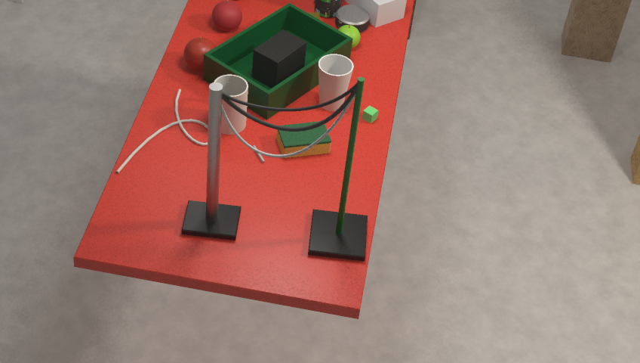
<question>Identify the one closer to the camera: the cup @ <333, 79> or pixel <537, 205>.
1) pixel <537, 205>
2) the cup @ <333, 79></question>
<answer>2)</answer>
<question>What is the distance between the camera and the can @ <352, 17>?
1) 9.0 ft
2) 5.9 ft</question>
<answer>1)</answer>
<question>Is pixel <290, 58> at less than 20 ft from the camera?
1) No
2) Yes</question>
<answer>2)</answer>
